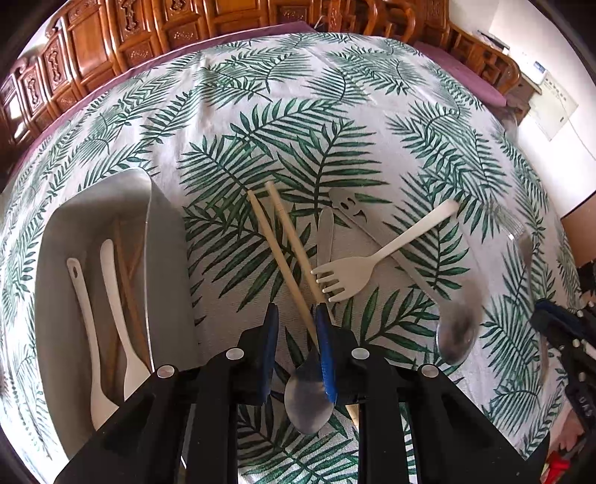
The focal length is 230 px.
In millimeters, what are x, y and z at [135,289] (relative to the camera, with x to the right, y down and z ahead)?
(-114, 25, 130)

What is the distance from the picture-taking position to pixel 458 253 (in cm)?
14.9

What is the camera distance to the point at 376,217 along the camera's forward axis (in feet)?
0.514

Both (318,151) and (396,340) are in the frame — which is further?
(318,151)

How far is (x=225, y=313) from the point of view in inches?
5.20

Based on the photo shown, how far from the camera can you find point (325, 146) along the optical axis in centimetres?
18.0

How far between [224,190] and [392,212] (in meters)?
0.127

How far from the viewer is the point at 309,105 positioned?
201 millimetres

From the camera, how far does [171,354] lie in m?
0.087

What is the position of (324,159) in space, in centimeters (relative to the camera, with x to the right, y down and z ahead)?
(2.2, -7.6, 17.4)

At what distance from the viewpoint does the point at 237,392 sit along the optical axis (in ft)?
0.216

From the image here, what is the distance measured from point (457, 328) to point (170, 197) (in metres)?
0.241

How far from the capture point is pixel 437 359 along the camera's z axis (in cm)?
12.2

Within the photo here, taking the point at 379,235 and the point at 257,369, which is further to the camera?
the point at 379,235

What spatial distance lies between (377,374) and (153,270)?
0.336 feet

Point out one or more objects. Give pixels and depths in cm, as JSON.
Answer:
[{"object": "cream fork", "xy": [358, 268], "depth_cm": 14.2}, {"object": "chopsticks", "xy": [294, 237], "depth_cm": 14.7}, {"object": "grey organizer", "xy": [164, 238], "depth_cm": 11.0}]

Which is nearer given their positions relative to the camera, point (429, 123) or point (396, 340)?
point (396, 340)

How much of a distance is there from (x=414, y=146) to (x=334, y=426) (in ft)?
0.798
